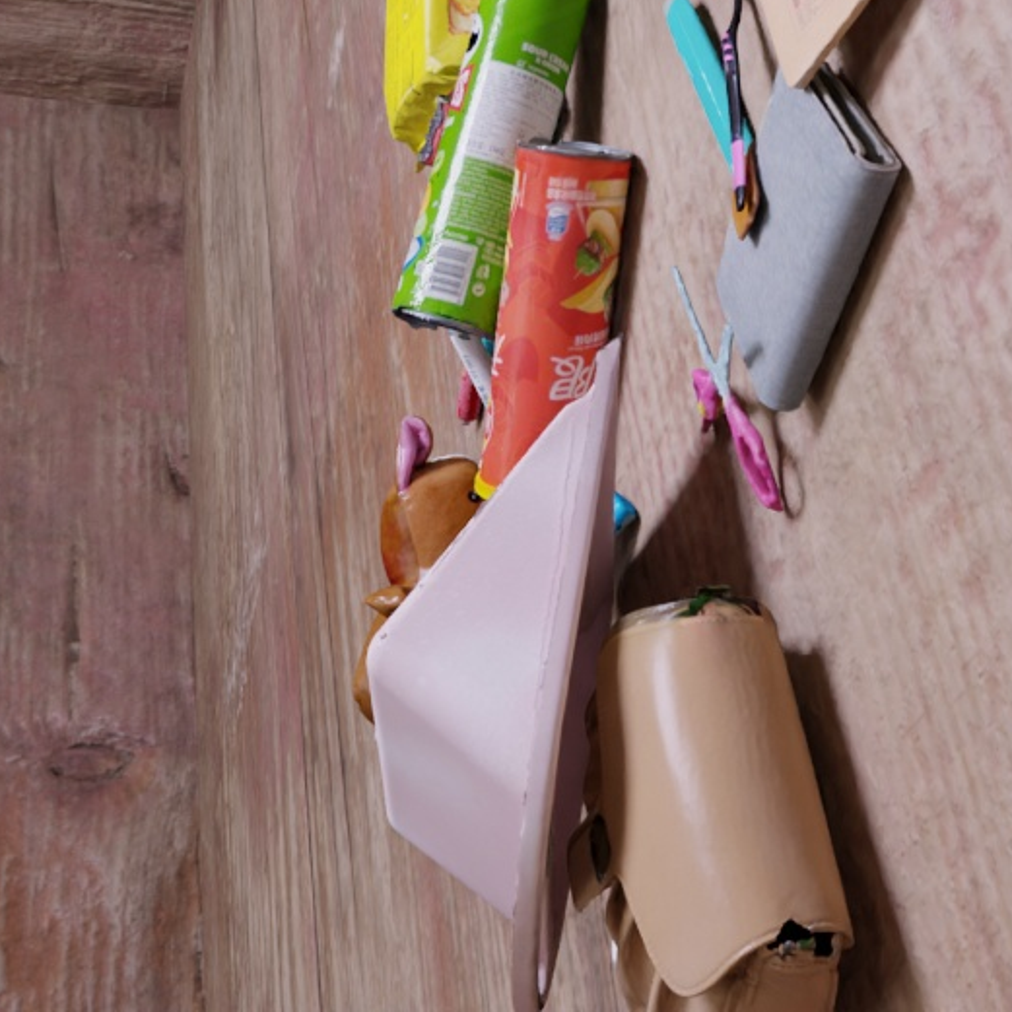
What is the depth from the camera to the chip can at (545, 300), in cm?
105.8
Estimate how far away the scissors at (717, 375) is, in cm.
84.7
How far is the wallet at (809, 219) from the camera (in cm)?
79.8
